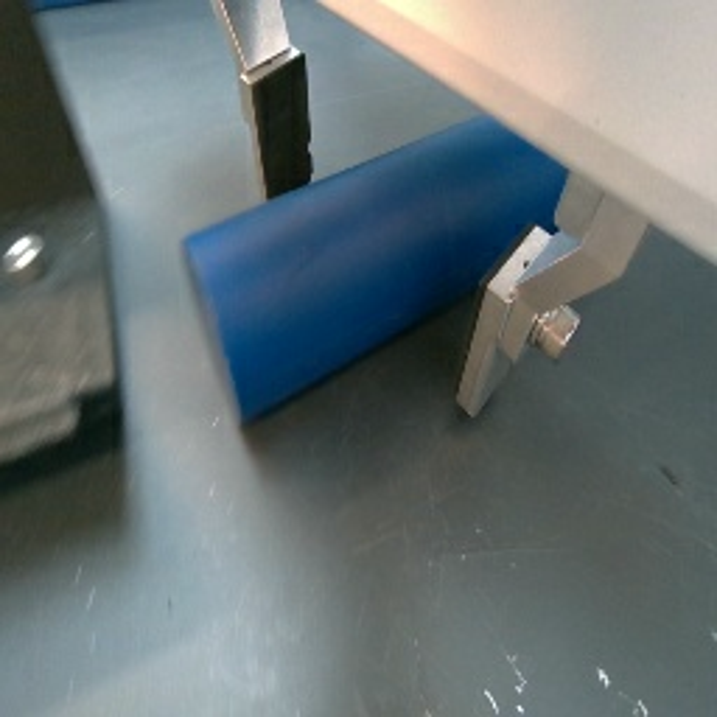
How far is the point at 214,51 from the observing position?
23.2 cm

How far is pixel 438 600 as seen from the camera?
0.355 ft

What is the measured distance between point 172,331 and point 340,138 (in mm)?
104

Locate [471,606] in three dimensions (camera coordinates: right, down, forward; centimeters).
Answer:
(3.0, 4.6, 10.8)

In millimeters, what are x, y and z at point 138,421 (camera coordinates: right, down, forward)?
(-62, 14, 127)

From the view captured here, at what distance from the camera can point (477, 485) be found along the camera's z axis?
0.403 feet

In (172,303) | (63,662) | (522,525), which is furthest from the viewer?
(172,303)

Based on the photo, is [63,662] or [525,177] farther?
[525,177]

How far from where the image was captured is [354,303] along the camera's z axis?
118 mm

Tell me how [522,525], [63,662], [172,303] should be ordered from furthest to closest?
[172,303] > [522,525] > [63,662]

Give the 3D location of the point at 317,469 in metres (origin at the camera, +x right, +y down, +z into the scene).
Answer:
(-0.009, 0.023, 0.123)

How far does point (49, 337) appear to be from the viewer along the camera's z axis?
0.430 feet

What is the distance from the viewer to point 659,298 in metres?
0.161

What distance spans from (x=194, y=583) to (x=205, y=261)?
0.059 metres

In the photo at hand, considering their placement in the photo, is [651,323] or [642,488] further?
[651,323]

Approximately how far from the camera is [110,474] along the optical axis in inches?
4.69

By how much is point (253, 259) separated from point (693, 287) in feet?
0.540

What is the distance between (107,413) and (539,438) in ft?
0.419

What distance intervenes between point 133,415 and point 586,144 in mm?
123

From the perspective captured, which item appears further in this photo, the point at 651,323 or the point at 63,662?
the point at 651,323

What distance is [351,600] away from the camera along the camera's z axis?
107mm

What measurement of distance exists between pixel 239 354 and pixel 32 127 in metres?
0.102

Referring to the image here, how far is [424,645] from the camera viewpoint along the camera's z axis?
4.06 inches
